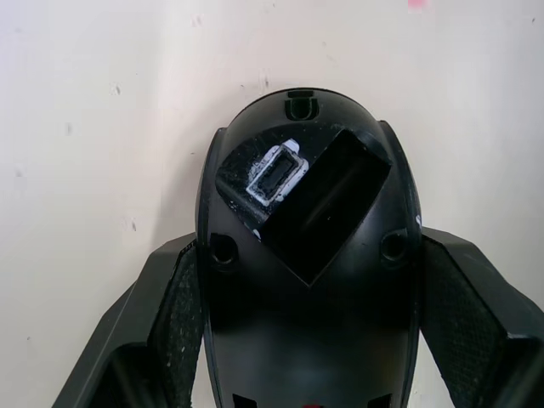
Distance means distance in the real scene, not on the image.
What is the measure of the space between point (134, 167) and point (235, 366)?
7.1 cm

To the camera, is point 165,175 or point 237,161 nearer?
point 237,161

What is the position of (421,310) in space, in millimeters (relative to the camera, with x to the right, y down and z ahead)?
(37, 25, 82)

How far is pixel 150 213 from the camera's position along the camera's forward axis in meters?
0.111

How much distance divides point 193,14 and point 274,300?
3.84 inches

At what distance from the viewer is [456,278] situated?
2.57 inches

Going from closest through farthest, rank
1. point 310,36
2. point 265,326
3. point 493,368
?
1. point 493,368
2. point 265,326
3. point 310,36

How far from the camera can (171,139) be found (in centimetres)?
11.1

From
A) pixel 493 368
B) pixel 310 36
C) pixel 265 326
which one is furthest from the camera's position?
pixel 310 36

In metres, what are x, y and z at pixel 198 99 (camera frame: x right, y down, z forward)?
(-0.025, -0.036, 0.110)

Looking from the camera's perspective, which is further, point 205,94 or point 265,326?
point 205,94

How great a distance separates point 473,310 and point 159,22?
0.403 ft

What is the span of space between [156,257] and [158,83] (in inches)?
2.61

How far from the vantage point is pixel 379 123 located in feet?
0.286

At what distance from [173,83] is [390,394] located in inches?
4.41

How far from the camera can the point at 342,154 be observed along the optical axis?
0.253 feet

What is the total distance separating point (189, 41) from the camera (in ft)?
0.365

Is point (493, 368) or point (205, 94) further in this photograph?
point (205, 94)

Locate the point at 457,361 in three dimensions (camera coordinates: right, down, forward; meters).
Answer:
(0.037, 0.031, 0.066)

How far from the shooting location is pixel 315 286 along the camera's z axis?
0.075 m

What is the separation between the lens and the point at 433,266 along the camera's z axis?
0.075 metres

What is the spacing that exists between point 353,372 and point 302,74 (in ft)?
0.293

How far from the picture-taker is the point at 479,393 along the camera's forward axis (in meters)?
0.061
